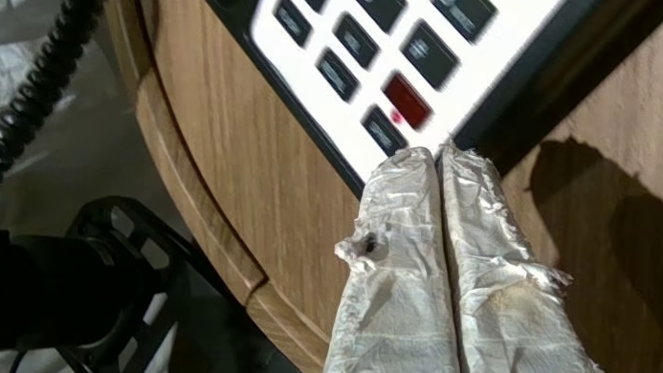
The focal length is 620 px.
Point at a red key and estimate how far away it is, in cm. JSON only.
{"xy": [406, 100], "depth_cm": 15.6}
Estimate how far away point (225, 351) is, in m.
0.46
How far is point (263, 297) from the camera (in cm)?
25.2
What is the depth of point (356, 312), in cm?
8.6
